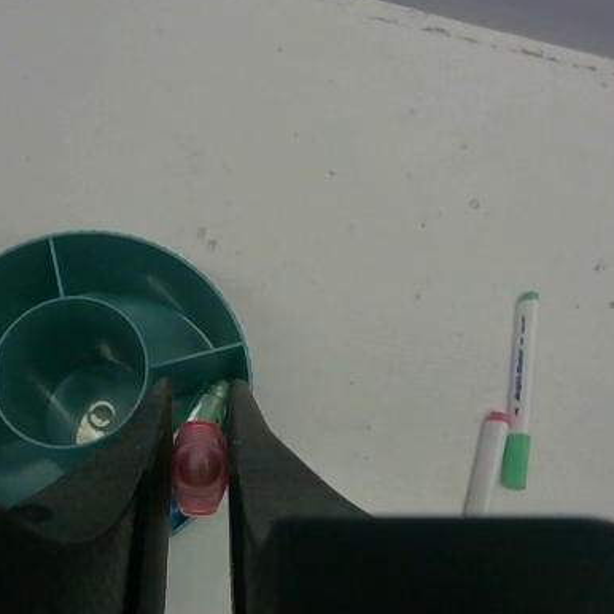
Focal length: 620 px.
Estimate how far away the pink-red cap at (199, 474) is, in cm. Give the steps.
True size ≈ 1.9 cm
Opposite edges: (199, 422), (199, 516)
Size in pixels = 516 - 422 = 94 px
Depth = focal length * true size / size in pixels = 620 * 1.9 / 94 = 12.5 cm
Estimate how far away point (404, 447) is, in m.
0.356
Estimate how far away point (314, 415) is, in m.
0.360
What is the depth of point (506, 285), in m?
0.395
